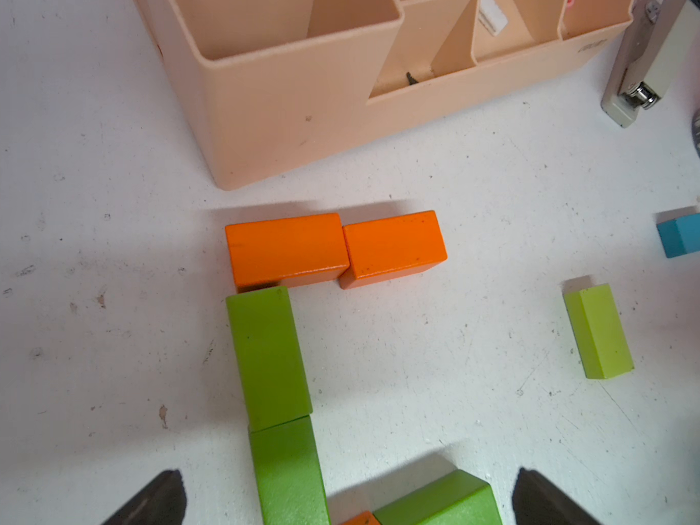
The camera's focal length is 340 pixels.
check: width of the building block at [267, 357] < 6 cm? Yep
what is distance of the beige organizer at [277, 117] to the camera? 15.0 cm
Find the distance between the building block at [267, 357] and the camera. 15.9 cm
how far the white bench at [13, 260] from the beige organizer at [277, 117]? 14.0 cm
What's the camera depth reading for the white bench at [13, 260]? 16.2 cm
